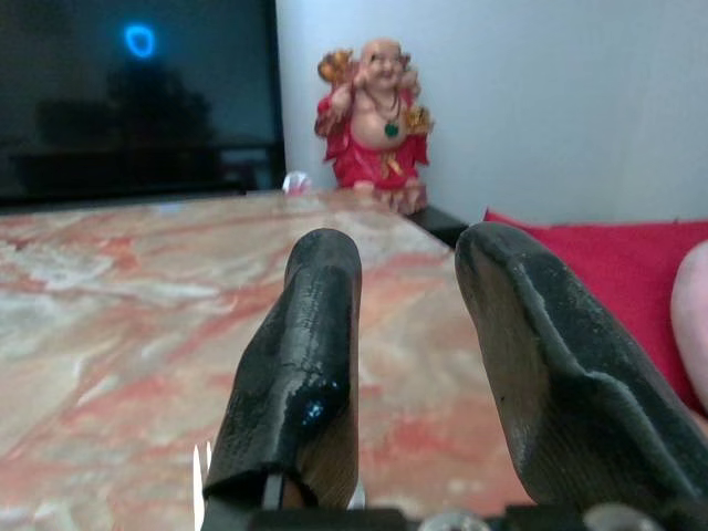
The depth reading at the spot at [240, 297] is forty-one centimetres.
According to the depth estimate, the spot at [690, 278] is fifty-three centimetres from the camera.
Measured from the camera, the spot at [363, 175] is one hundred eighteen centimetres away.
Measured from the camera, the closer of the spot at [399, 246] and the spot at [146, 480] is the spot at [146, 480].
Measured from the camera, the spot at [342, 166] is one hundred twenty centimetres away.
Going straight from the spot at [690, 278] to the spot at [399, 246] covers thirty-six centimetres.
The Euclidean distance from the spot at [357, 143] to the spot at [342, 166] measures eight centimetres.
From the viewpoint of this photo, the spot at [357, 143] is one hundred sixteen centimetres away.
